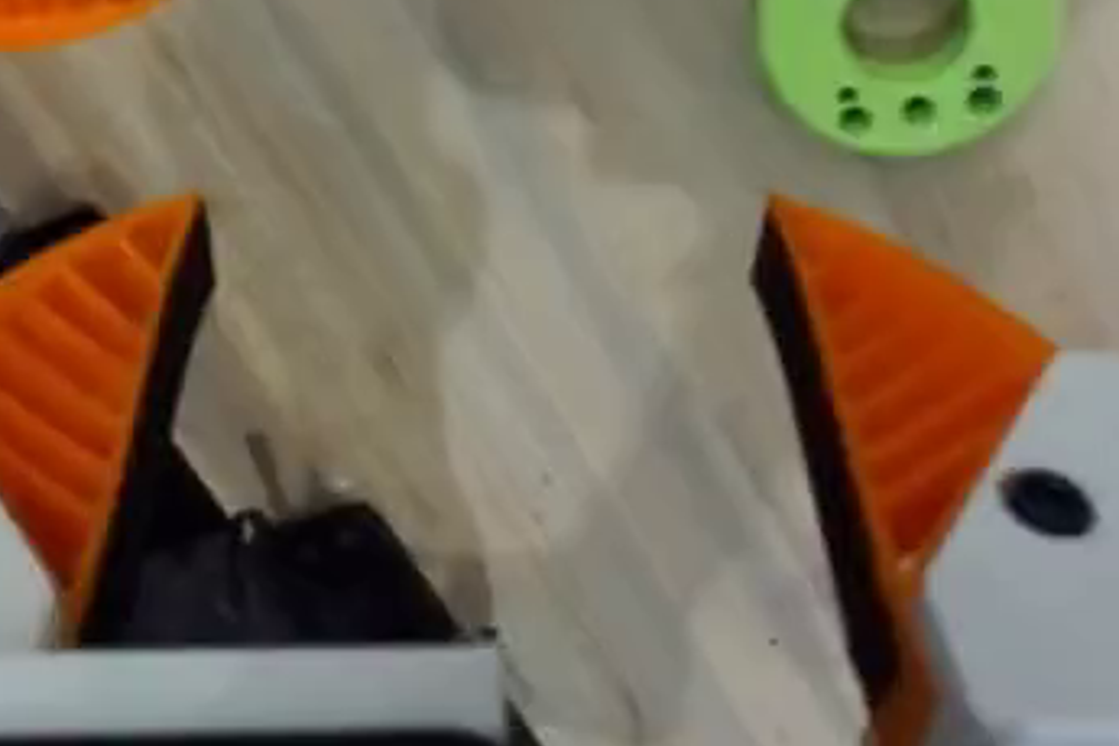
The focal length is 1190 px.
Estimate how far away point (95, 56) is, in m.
0.45
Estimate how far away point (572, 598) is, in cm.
51.0
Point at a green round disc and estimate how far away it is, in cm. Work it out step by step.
Position in the image: (903, 102)
Edges: (760, 9), (1062, 9)
Size in the image = 1062 − 760 = 302 px
True size ≈ 8.6 cm
Distance from the camera = focal length × true size ÷ size in the image = 1190 × 8.6 ÷ 302 = 33.9 cm
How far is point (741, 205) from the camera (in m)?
0.41
